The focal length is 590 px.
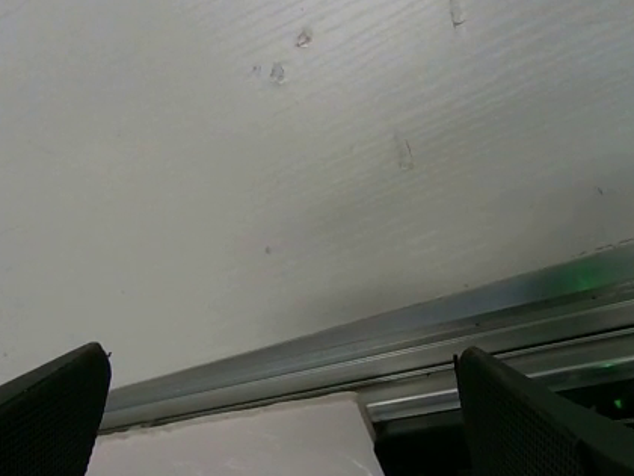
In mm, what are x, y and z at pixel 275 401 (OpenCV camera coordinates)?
(-19, 75, 266)

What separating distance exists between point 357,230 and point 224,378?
0.10 metres

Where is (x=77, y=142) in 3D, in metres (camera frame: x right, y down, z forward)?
(-0.095, -0.037, 0.236)

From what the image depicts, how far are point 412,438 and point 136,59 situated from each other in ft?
0.61

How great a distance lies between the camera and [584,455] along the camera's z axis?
0.266ft

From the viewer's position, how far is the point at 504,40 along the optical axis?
7.25 inches

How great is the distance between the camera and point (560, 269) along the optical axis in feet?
0.69

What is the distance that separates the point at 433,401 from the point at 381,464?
0.04 metres

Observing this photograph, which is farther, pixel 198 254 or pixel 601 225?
pixel 198 254

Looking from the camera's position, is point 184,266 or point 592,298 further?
point 184,266

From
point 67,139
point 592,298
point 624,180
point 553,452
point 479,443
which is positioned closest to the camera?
point 553,452

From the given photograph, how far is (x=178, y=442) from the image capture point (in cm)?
28.0

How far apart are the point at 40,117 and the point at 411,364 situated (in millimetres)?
179

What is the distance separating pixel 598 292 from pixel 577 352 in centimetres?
2.5

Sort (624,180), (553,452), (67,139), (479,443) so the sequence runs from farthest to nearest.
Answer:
(67,139) > (624,180) > (479,443) > (553,452)

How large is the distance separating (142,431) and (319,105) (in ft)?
0.61

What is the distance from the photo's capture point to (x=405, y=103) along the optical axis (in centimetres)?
19.8

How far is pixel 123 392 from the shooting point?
0.930 feet

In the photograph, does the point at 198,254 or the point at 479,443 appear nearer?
the point at 479,443

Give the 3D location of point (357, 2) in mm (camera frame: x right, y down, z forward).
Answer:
(12, -73, 191)

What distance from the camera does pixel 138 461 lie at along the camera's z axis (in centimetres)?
29.3

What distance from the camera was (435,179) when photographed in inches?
8.04

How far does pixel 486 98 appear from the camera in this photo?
0.19 metres
